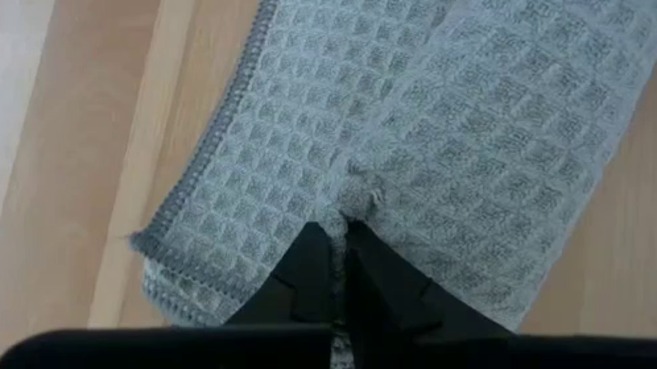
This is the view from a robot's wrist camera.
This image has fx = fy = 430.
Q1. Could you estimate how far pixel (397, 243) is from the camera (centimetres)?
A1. Its depth is about 11.0 centimetres.

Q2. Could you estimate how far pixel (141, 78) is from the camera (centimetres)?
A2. Its depth is about 18.0 centimetres.

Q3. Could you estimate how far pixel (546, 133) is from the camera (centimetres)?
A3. Its depth is about 10.5 centimetres.

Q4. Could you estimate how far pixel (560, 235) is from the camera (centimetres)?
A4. Its depth is about 10.8 centimetres.

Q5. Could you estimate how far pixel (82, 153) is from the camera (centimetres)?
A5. Its depth is about 18.4 centimetres.

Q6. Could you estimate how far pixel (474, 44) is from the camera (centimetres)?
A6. Its depth is about 11.1 centimetres.

